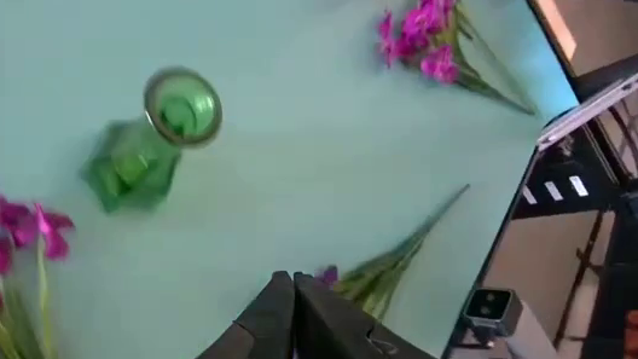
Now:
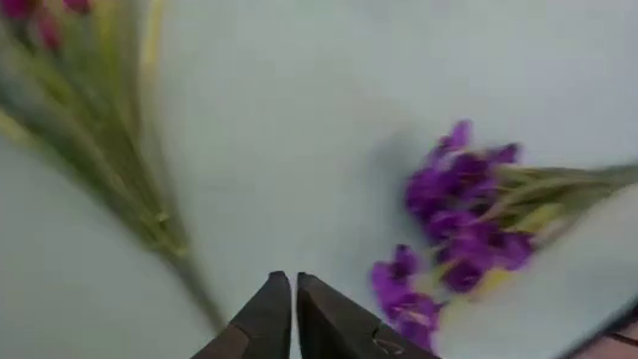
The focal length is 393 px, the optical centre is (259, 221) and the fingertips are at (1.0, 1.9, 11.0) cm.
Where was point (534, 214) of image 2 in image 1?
[366, 304]
